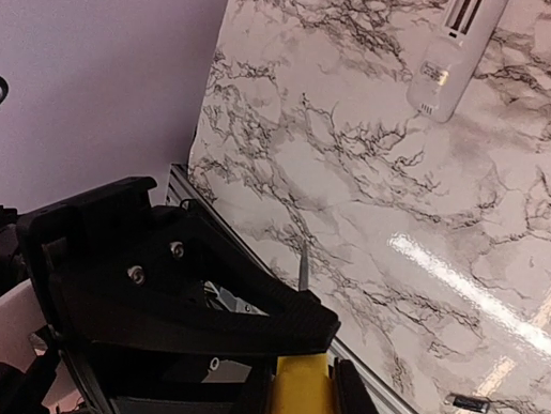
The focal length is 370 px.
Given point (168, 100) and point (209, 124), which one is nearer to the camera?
point (209, 124)

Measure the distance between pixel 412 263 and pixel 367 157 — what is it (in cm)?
11.0

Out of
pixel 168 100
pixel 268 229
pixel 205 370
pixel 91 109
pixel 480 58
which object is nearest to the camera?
pixel 205 370

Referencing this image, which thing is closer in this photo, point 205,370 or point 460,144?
point 205,370

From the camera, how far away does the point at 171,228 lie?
139mm

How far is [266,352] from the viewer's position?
0.096 metres

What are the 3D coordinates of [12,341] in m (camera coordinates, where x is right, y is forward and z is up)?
(-0.092, 0.101, -0.048)

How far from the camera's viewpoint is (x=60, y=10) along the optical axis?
45.5cm

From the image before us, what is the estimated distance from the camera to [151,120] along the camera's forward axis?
0.644 meters

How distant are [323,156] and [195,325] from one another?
1.040 feet

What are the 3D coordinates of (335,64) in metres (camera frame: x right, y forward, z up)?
(0.063, 0.370, 0.151)

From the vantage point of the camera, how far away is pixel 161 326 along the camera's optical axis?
0.097 meters

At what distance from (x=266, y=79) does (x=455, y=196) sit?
0.961 ft

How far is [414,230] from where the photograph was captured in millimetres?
309

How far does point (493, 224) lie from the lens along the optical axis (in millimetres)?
250

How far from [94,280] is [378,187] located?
0.285m

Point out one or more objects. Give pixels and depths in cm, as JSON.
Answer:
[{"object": "white remote control", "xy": [459, 40], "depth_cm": 23.9}, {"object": "battery", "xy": [469, 402], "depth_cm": 26.0}]

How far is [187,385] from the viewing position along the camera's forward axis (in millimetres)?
114
